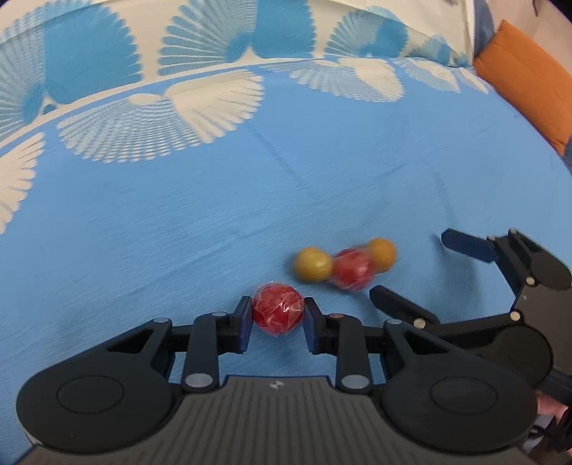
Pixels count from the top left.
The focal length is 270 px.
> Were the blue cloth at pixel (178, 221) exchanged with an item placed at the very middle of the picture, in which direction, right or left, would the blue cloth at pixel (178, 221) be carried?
right
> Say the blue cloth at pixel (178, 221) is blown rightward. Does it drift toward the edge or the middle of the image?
the middle
